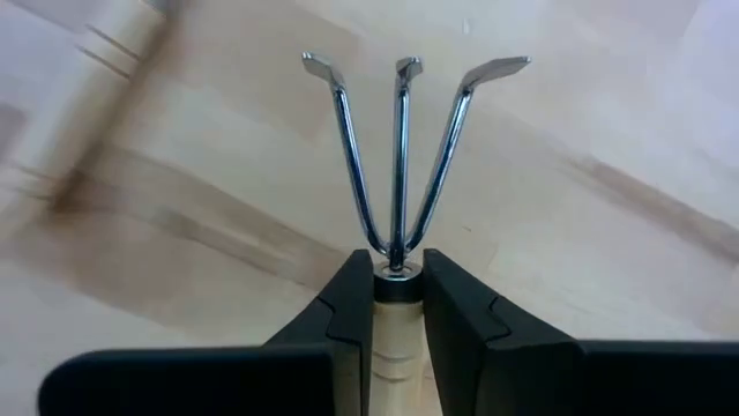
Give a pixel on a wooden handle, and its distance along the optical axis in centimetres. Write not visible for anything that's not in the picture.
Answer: (394,303), 9 centimeters
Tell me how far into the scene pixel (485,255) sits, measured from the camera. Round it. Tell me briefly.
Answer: 15 centimeters.
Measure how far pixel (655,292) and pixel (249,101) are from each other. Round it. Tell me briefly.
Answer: About 18 centimeters apart.
